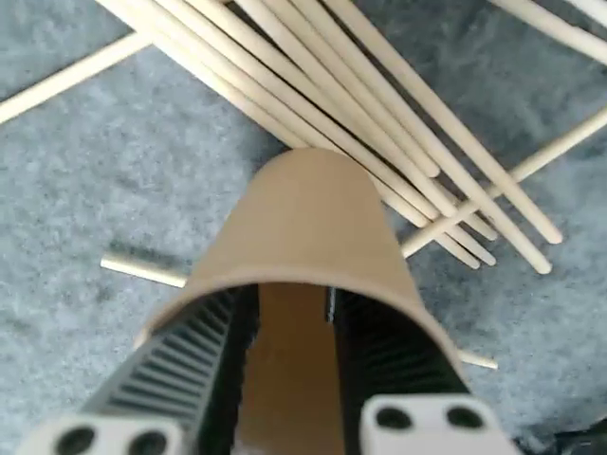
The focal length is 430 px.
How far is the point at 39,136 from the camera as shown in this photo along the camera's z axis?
0.517 feet

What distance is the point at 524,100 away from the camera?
0.506ft

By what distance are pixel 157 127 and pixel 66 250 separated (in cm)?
7.2

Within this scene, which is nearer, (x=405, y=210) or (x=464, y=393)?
(x=464, y=393)

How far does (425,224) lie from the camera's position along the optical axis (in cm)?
17.7

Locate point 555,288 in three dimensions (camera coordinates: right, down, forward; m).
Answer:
(0.118, 0.027, 0.201)

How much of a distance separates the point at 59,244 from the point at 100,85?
7.3 cm

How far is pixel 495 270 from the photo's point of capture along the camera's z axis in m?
0.195

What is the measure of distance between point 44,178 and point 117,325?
78 millimetres

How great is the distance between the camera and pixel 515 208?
0.583 ft

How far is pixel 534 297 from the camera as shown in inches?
7.99

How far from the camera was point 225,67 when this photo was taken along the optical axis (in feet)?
0.455

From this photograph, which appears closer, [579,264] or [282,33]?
[282,33]

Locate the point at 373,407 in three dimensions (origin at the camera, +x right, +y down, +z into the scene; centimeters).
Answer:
(1.2, 3.1, 7.4)

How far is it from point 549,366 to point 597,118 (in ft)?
0.459

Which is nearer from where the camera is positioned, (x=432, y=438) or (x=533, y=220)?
(x=432, y=438)

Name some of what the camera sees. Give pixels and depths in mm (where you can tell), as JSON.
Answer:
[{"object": "chopsticks", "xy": [379, 104], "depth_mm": 149}, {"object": "cup", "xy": [305, 227]}]

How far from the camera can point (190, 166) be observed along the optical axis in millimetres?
164
